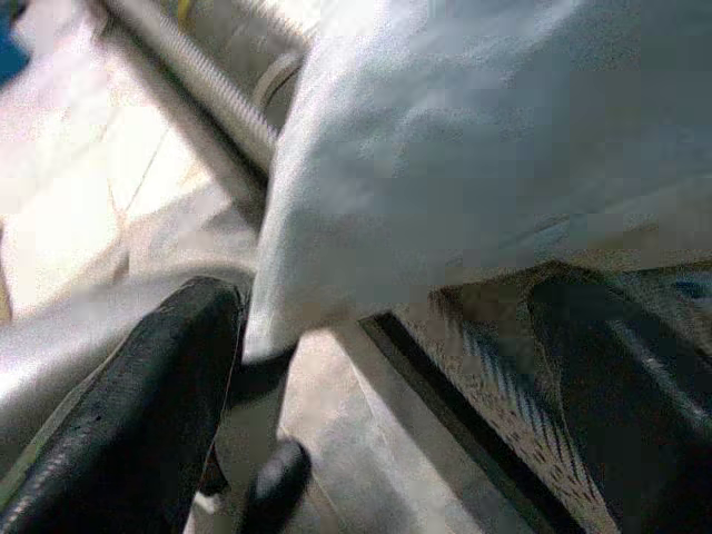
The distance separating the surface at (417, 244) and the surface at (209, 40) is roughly 32.1 cm.
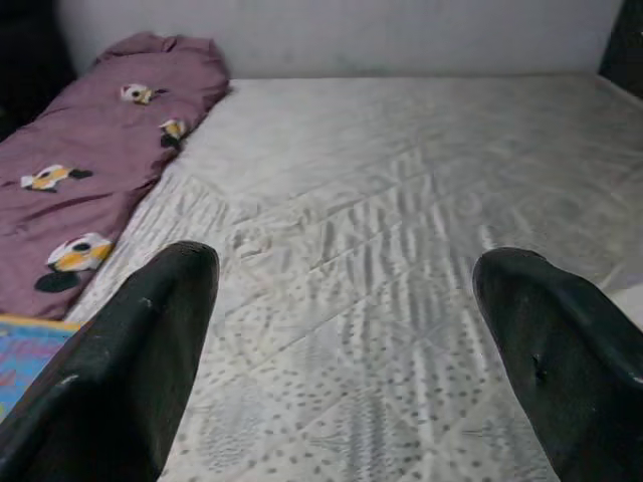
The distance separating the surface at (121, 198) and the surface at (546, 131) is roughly 97.3 cm.
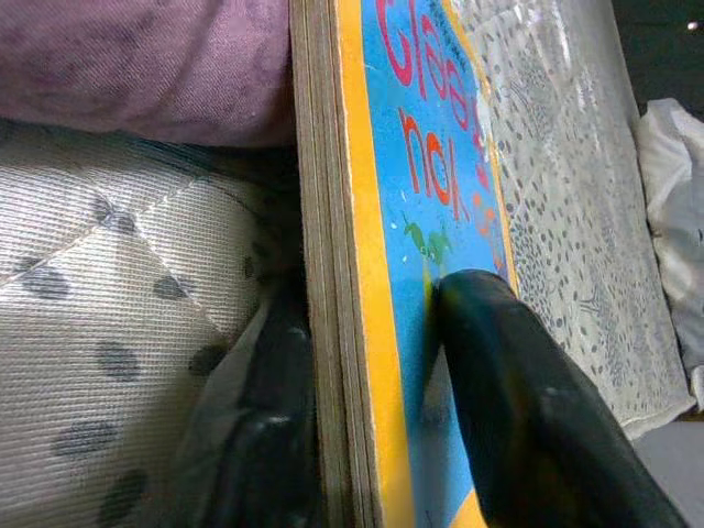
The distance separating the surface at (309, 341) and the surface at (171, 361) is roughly 2.9 cm.
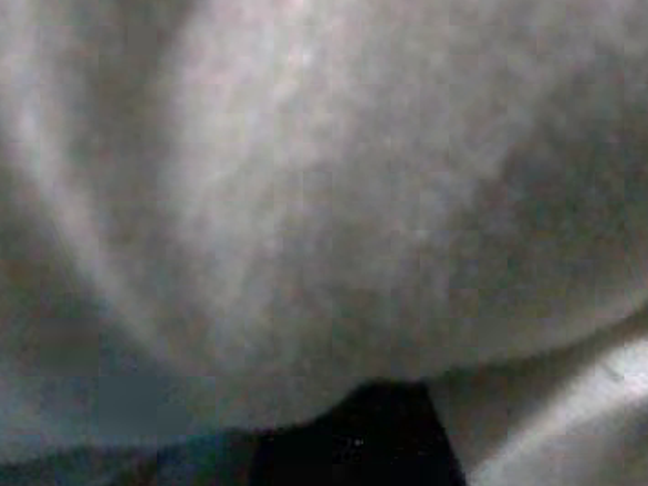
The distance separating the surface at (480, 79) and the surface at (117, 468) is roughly 4.7 cm.
